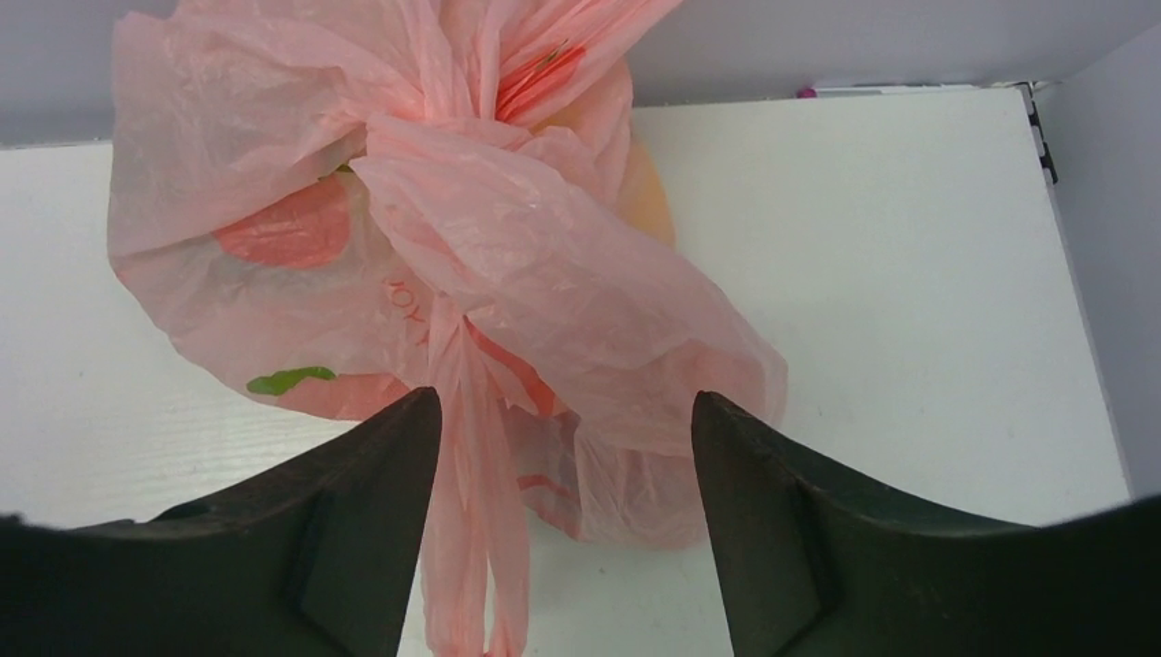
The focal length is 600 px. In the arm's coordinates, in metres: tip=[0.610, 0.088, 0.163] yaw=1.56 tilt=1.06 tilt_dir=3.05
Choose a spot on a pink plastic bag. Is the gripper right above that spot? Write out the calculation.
Pink plastic bag: pixel (453, 262)
Where the gripper would land: (564, 400)
Error right in the image ≈ -0.026 m
Error up in the image ≈ 0.028 m
Image right, in the arm's axes = (cos(yaw), sin(yaw)) = (cos(1.56), sin(1.56)) = (0.011, 1.000)
Image up, in the arm's axes = (-sin(yaw), cos(yaw)) = (-1.000, 0.011)
Move = error right × image right + error up × image up = -0.026 × (0.011, 1.000) + 0.028 × (-1.000, 0.011) = (-0.028, -0.026) m
Goal = tip + move = (0.610, 0.088) + (-0.028, -0.026) = (0.582, 0.062) m
Distance to move = √((-0.028)² + (-0.026)²) = 0.038 m
Lined up (within 0.02 m)? 0.038 ≥ 0.02, so no
